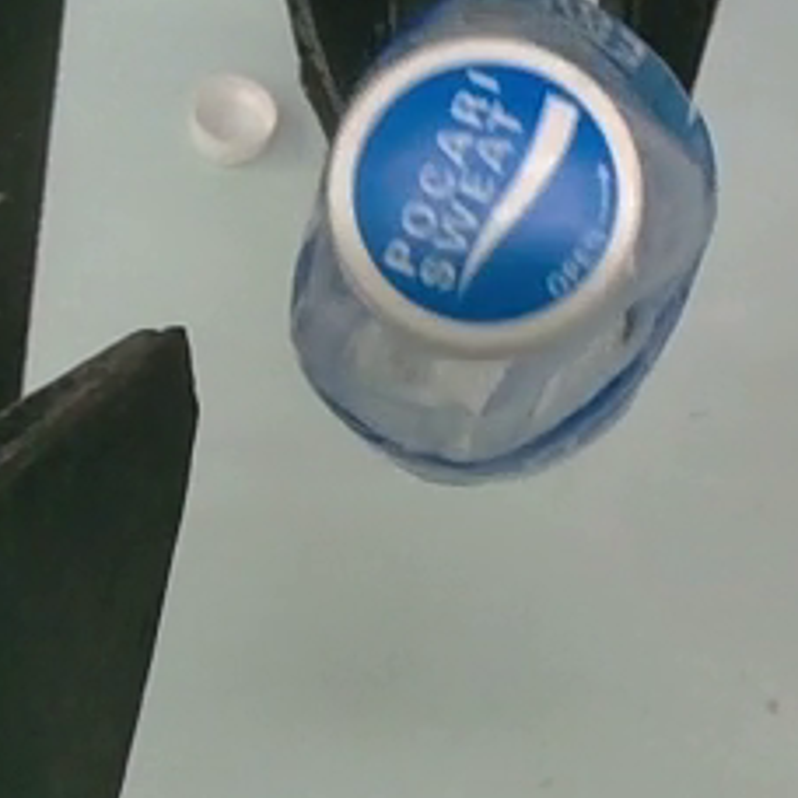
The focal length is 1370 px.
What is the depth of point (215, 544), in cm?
42.2
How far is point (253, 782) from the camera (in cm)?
39.1
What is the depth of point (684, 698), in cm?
44.9
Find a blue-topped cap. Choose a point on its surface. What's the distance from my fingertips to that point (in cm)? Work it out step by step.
Where the fingertips would meet: at (525, 355), depth ≈ 14.9 cm
Blue-topped cap: at (488, 176), depth ≈ 12.4 cm
Forward = object depth - fingertip depth = 12.4 - 14.9 = -2.5 cm
Right of the fingertips ≈ -0.3 cm
Down from the fingertips ≈ -1.9 cm
Straight-line distance = sqrt(forward^2 + right^2 + down^2) = sqrt((-2.5)^2 + (-0.3)^2 + (-1.9)^2) = 3.2 cm
